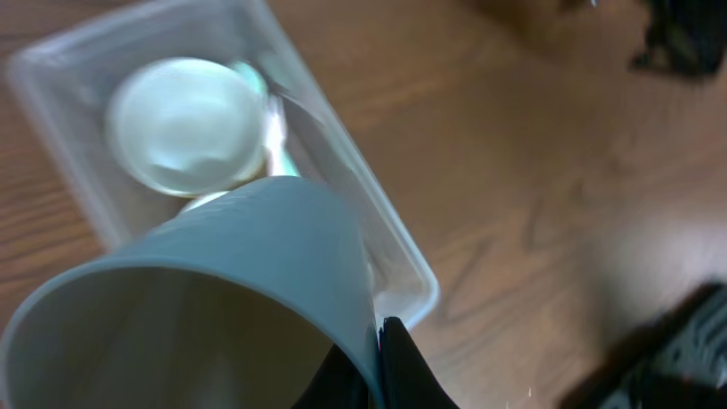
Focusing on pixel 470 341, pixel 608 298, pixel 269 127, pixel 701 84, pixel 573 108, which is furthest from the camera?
pixel 701 84

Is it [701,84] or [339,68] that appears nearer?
[339,68]

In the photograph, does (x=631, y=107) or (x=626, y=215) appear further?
(x=631, y=107)

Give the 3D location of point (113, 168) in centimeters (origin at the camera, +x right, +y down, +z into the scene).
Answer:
(-22.1, -3.2, 31.9)

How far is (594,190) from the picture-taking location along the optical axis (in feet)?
1.49

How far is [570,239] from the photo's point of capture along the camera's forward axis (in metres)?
0.43

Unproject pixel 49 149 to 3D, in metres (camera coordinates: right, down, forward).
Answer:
(-0.292, -0.052, 0.336)

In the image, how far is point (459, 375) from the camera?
37.8cm

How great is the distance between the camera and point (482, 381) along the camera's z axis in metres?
0.38

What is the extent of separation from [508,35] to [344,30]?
21.2 centimetres

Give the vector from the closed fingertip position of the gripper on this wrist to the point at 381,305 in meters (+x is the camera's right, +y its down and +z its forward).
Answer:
(0.016, 0.067, 0.277)

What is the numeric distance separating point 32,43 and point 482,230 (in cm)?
48.6

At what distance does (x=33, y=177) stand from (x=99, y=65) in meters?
0.13

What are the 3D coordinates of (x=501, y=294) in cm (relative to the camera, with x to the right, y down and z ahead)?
(14.9, 9.8, 40.3)

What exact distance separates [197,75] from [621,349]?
0.53 m

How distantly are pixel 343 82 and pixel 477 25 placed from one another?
0.643 ft

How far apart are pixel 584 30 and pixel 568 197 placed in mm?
240

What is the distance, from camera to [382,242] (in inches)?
15.18

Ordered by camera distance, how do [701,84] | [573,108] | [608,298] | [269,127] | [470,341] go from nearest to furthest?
[269,127] < [470,341] < [608,298] < [573,108] < [701,84]

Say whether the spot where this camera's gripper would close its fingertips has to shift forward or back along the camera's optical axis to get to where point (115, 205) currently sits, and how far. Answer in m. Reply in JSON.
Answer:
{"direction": "forward", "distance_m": 0.187}

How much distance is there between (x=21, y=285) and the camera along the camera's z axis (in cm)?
31.3

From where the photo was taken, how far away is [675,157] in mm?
490

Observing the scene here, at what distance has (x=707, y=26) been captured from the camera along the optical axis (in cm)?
28.2

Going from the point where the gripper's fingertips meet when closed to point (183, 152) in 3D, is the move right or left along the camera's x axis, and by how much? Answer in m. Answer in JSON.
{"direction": "left", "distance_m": 0.160}

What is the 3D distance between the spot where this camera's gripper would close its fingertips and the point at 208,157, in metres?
0.28

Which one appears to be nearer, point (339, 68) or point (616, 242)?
point (339, 68)

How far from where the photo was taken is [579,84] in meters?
0.48
